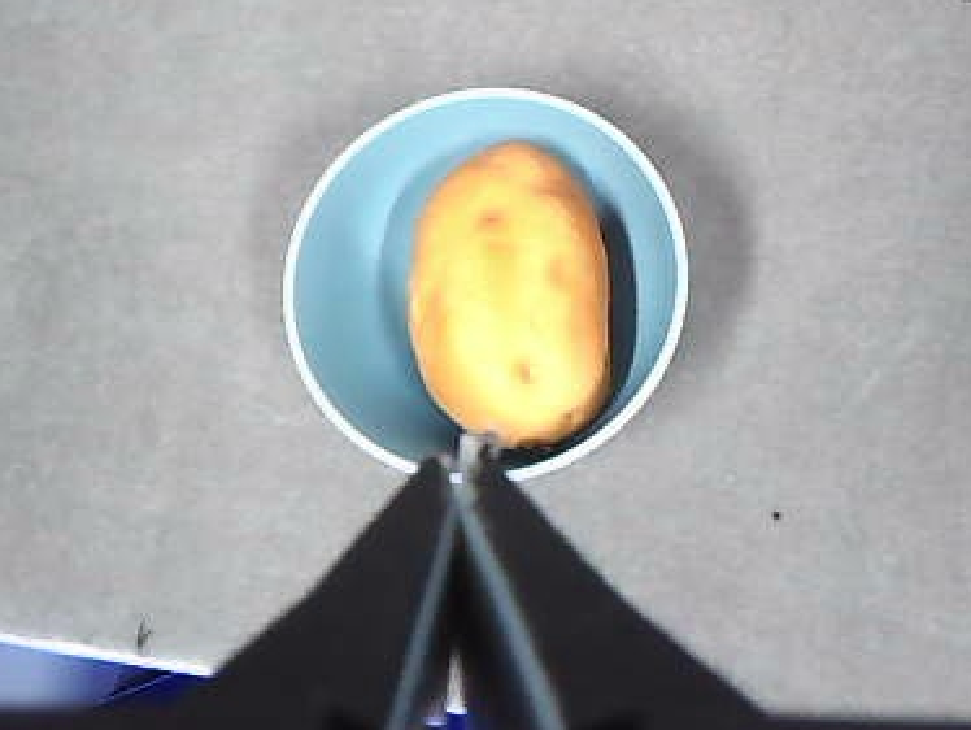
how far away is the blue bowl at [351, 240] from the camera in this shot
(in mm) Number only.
373
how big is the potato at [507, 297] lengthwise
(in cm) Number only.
9.0
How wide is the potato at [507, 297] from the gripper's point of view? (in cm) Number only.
5.9
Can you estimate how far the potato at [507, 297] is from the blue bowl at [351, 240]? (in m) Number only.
0.065
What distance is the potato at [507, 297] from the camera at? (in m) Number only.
0.334
